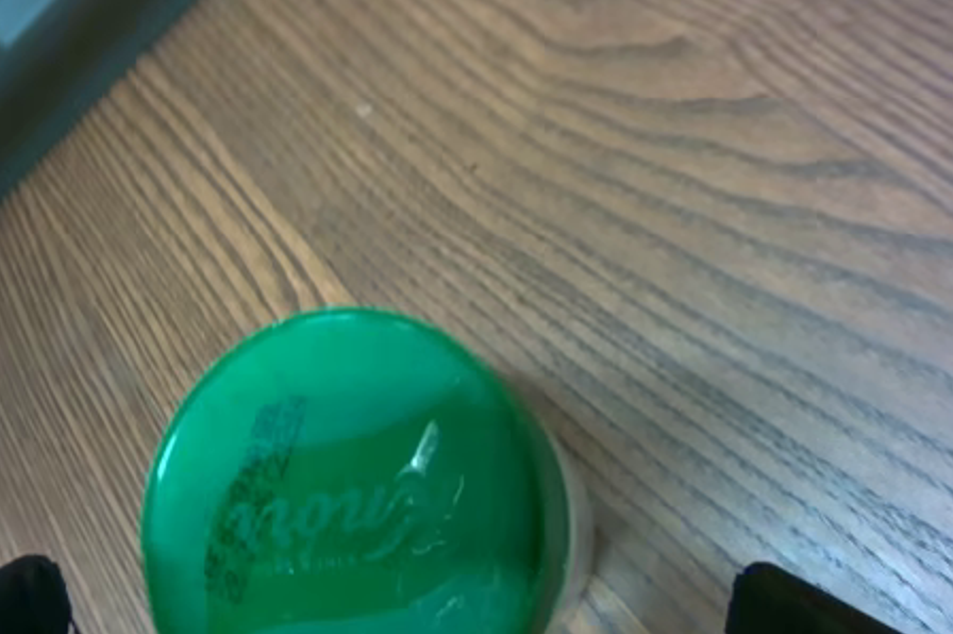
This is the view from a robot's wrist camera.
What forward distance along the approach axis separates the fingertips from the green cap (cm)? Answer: approx. 0.8 cm
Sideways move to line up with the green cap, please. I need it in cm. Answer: left: 0.6 cm
